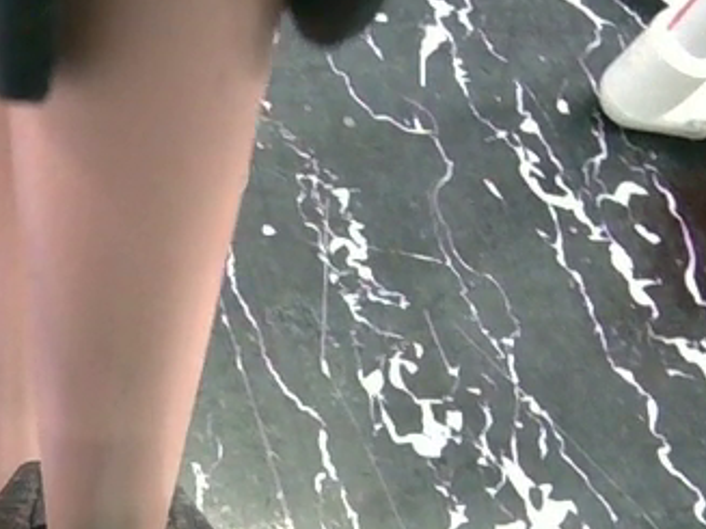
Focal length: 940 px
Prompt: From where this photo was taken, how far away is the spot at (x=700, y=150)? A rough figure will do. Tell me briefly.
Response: Roughly 47 cm.

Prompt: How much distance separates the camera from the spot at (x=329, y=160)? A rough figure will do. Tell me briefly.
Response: About 41 cm from the camera.

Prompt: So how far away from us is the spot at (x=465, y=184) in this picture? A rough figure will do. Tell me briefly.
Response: Around 43 cm.

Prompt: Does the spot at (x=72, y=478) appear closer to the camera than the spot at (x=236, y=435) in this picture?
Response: yes

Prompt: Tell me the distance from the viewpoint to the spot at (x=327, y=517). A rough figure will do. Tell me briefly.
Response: Roughly 34 cm.

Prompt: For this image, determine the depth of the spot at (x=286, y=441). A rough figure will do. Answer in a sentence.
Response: It's 35 cm away.

